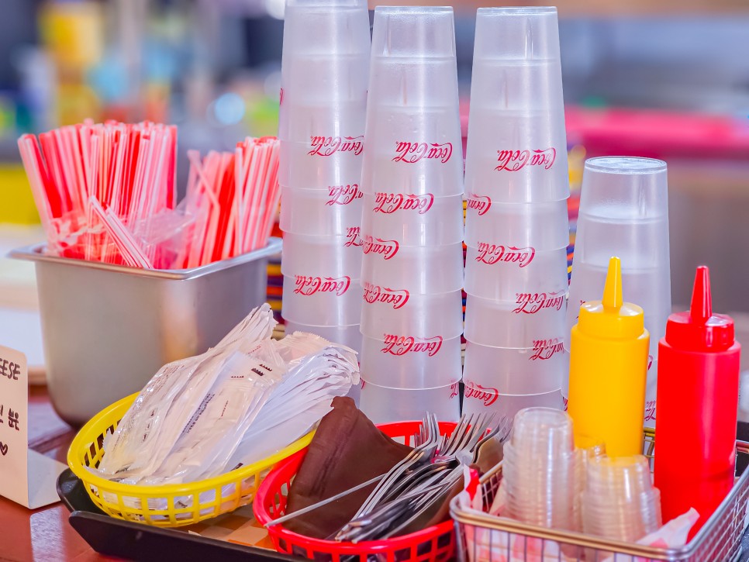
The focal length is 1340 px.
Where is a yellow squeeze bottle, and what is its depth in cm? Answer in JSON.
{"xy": [609, 369], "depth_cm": 96.8}
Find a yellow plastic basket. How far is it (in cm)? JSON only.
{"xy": [165, 495], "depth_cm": 100.6}
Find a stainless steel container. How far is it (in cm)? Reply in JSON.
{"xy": [133, 322], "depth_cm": 121.1}
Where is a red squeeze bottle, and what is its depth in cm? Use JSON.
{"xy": [696, 408], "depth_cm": 95.3}
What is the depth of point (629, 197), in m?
1.060
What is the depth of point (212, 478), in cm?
101.7
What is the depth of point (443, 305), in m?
1.150
